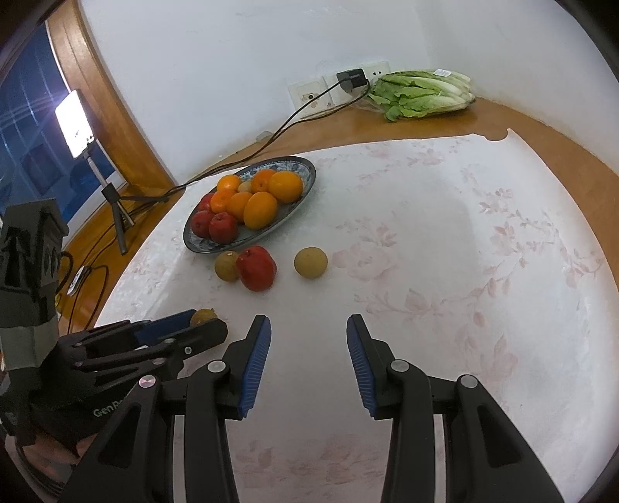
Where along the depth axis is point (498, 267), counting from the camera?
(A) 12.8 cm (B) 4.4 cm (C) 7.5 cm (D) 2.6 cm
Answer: (A)
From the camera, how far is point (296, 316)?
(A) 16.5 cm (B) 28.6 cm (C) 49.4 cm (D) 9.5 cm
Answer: (A)
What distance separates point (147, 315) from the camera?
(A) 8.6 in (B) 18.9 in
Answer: (A)
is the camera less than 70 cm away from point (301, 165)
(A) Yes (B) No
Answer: (A)
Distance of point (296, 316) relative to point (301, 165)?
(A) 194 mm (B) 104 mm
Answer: (A)
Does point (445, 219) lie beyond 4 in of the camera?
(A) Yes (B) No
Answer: (A)
